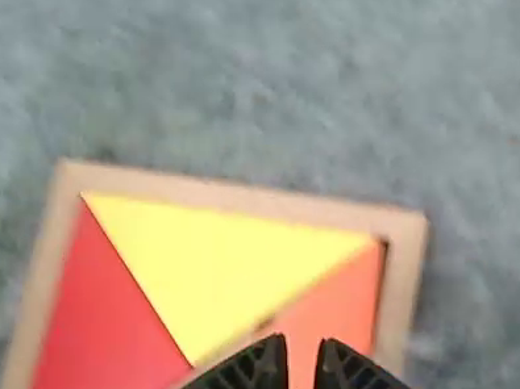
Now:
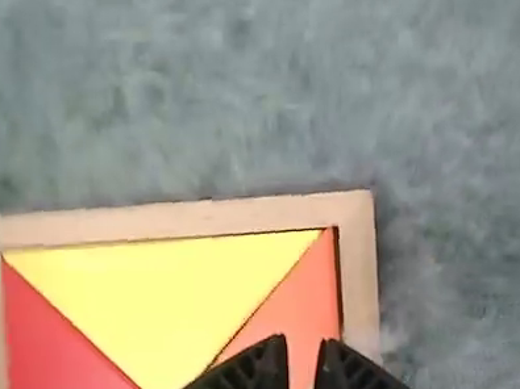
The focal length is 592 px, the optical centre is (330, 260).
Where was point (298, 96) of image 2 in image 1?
[386, 129]
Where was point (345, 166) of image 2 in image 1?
[415, 195]
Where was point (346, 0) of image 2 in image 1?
[442, 62]
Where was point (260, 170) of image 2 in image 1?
[340, 182]
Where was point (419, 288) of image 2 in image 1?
[463, 312]
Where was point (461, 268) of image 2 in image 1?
[504, 301]
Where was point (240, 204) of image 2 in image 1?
[320, 204]
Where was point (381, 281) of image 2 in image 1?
[430, 299]
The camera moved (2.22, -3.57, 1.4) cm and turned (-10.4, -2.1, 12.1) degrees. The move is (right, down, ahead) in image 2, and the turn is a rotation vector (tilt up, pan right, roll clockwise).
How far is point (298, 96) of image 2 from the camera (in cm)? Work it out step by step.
Match in image 1: (386, 129)
Lens distortion: small
With the camera's turn undone = (386, 129) rotated by (10.4, 2.1, -12.1) degrees = (370, -2)
Parallax in y = -2 - 96 = -98 px
Pixels from centre = -2 - 260 = -262 px
Depth = (focal length * move down - pixels from centre * move ahead) / parallax = (592 * (-3.57) - (-262) * 1.4) / (-98) = (-2113.44 - (-366.8)) / (-98) = -1746.64 / (-98) = 17.8 cm
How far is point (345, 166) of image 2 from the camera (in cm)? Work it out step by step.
Match in image 1: (415, 195)
Lens distortion: small
With the camera's turn undone = (415, 195) rotated by (10.4, 2.1, -12.1) degrees = (413, 63)
Parallax in y = 63 - 166 = -103 px
Pixels from centre = 63 - 260 = -197 px
Depth = (focal length * move down - pixels from centre * move ahead) / parallax = (592 * (-3.57) - (-197) * 1.4) / (-103) = (-2113.44 - (-275.8)) / (-103) = -1837.64 / (-103) = 17.8 cm
